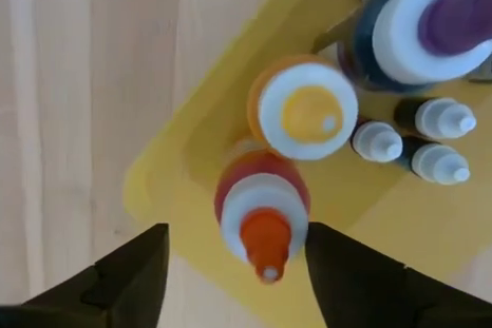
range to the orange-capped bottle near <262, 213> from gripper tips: 1.3 centimeters
